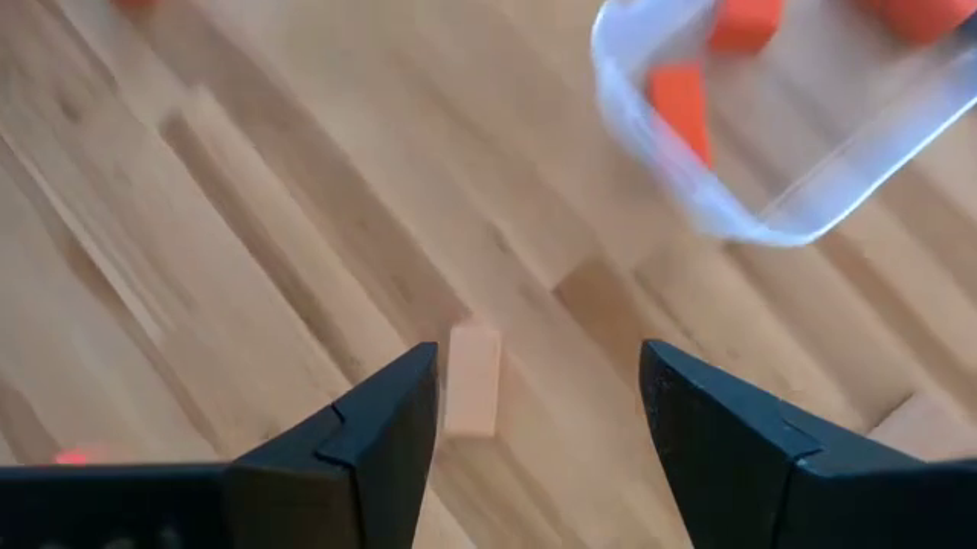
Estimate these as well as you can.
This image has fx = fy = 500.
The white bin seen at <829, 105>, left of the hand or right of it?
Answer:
right
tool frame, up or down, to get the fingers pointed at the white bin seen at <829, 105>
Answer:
up
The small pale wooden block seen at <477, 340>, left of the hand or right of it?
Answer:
left
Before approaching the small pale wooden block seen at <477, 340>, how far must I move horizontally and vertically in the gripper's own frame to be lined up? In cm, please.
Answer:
2.3 left / 8.7 down
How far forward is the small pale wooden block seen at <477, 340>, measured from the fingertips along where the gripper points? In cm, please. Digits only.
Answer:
17.2
